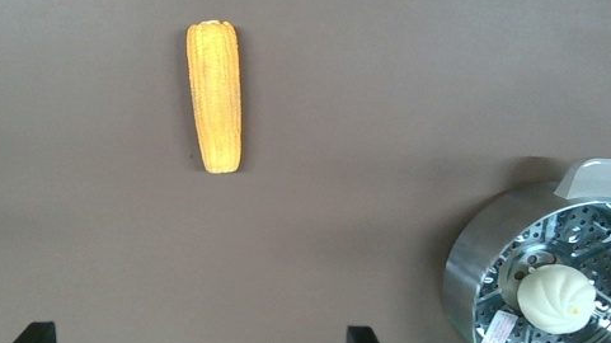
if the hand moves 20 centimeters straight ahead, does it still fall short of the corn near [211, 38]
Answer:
yep
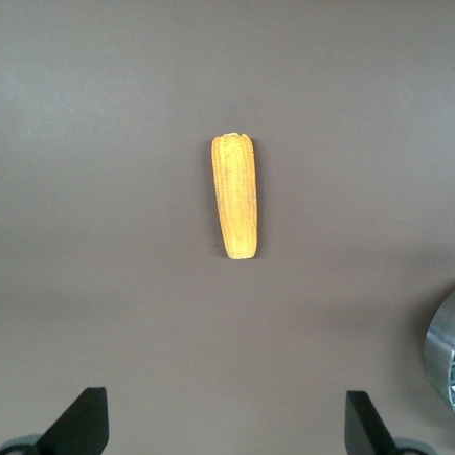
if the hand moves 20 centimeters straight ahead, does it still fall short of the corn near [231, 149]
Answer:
yep
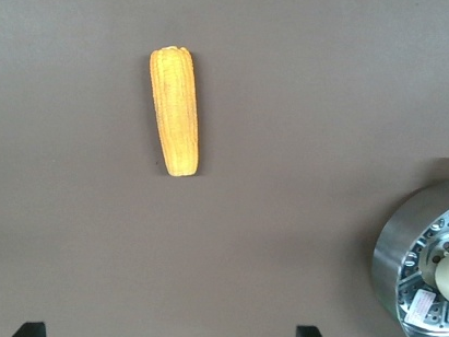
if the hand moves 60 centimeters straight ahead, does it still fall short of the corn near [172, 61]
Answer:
nope
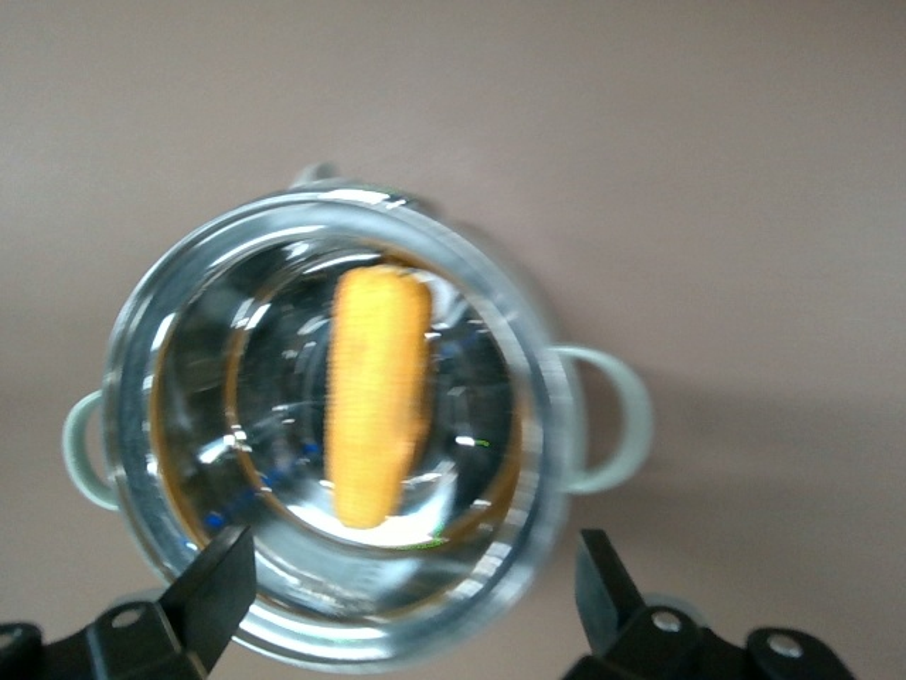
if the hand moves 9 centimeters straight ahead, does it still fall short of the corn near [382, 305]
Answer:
yep
